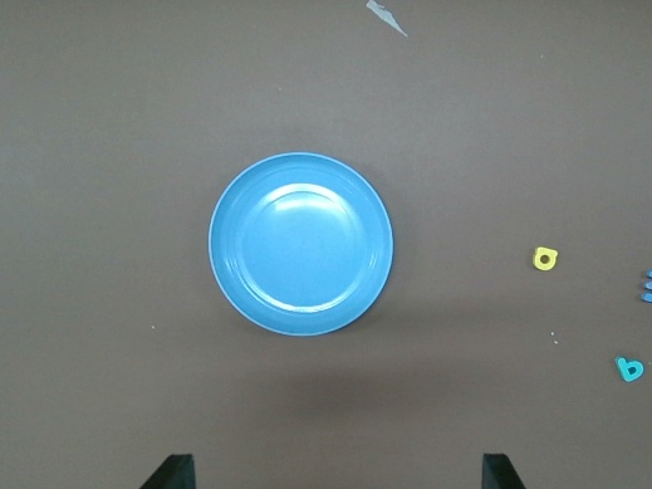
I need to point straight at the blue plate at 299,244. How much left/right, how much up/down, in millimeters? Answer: Left: 69 millimetres, up: 69 millimetres.
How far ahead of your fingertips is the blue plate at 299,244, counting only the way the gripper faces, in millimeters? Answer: 381 millimetres.
